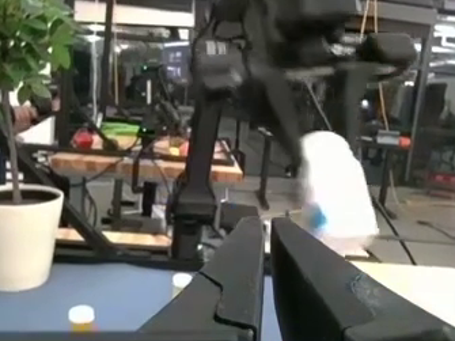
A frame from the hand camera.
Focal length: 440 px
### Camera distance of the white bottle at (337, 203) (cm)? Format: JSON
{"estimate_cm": 30.9}

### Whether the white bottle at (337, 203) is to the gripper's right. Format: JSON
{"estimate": true}

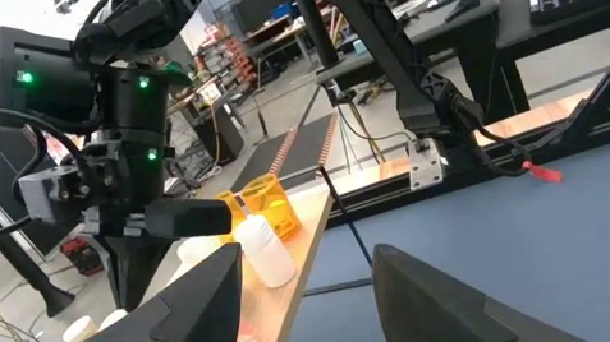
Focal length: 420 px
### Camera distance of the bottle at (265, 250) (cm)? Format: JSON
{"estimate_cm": 36.0}

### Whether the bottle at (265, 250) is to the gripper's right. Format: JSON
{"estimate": false}

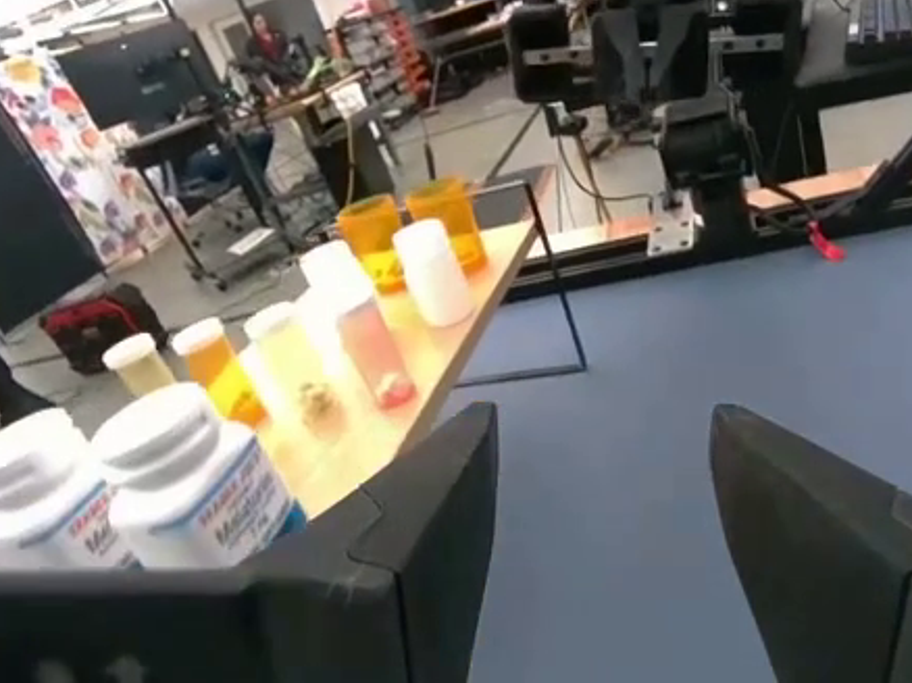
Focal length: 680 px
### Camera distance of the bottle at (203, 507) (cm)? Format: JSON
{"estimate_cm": 22.5}

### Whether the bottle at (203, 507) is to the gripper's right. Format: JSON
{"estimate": false}

